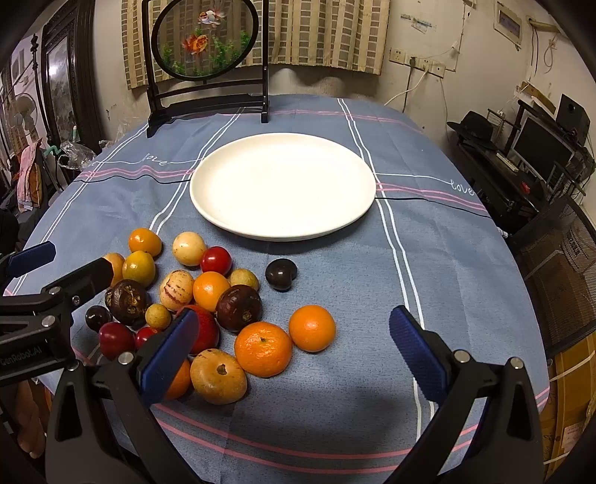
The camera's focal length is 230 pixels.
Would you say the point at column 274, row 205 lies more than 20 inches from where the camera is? no
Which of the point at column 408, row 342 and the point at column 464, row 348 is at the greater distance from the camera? the point at column 464, row 348
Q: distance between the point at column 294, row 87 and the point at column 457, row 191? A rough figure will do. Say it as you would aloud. forty-one inches
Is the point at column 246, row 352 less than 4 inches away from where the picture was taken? no
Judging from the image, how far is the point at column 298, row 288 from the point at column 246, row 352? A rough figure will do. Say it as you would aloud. three inches
